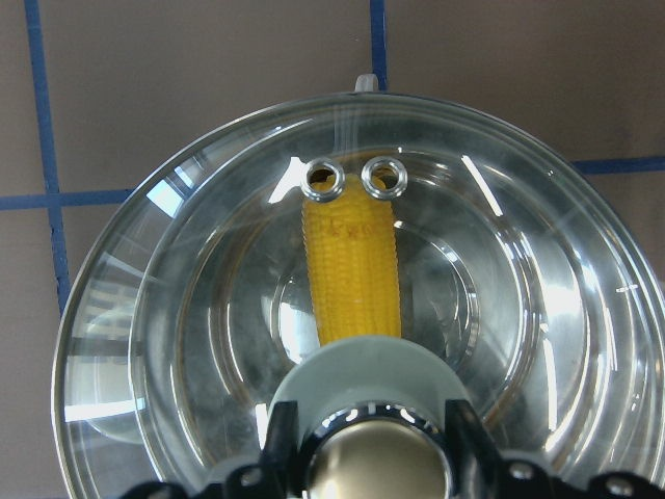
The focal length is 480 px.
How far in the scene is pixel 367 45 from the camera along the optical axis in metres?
0.330

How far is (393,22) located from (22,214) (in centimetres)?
29.9

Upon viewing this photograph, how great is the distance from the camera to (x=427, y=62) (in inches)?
13.00

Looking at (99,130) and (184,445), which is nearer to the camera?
(184,445)

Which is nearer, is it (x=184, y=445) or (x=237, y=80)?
(x=184, y=445)

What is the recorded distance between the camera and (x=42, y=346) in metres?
0.362

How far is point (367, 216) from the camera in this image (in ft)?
0.811

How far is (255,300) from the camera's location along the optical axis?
283 mm

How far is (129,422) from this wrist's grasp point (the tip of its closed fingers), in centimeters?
11.4

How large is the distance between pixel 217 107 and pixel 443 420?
0.882 ft

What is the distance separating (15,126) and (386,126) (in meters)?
0.286

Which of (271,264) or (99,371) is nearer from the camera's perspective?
(99,371)

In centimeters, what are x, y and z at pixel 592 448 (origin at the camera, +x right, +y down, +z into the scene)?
(11.6, 9.2, 21.8)

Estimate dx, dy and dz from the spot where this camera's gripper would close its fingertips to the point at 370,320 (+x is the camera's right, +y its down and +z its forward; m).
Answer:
(0.006, -0.020, 0.096)

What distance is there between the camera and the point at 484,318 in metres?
0.288

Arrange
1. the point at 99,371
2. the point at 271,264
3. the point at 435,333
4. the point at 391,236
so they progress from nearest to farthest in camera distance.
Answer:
the point at 99,371, the point at 391,236, the point at 271,264, the point at 435,333

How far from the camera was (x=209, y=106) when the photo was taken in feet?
1.103

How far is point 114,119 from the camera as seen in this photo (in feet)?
1.111

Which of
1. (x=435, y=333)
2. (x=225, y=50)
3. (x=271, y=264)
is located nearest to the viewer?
(x=271, y=264)

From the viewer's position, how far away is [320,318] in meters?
0.266

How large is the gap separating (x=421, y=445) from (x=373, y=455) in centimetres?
1.4

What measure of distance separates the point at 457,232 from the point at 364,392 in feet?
0.519

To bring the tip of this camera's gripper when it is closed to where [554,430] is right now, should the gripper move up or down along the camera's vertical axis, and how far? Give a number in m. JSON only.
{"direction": "down", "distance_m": 0.033}

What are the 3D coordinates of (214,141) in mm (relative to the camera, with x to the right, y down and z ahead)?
(-50, -42, 193)

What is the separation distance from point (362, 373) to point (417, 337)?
0.517ft

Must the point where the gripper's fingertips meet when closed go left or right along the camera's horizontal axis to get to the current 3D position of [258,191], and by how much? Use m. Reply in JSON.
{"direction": "left", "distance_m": 0.048}

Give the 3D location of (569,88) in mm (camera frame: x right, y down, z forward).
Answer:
(159, -109, 330)
